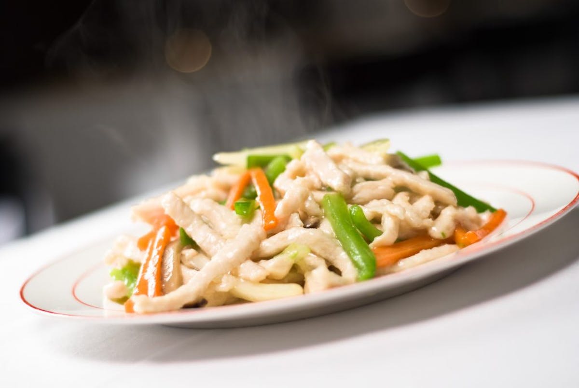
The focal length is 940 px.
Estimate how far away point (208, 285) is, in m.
0.359
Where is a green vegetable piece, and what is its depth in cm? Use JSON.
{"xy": [457, 191], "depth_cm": 41.9}
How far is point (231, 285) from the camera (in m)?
0.358
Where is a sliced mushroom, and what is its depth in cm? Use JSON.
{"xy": [171, 268], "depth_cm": 38.3}
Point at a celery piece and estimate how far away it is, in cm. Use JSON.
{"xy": [260, 150], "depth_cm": 44.6}
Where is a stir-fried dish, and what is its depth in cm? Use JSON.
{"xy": [292, 227], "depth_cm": 38.0}
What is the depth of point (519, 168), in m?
0.457
